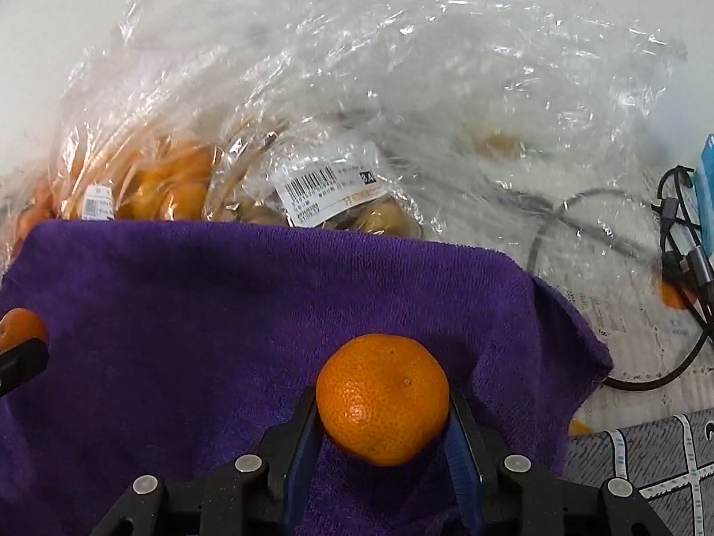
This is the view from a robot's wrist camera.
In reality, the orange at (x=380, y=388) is 39 mm wide.
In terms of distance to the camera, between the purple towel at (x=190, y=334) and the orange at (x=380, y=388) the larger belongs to the purple towel.
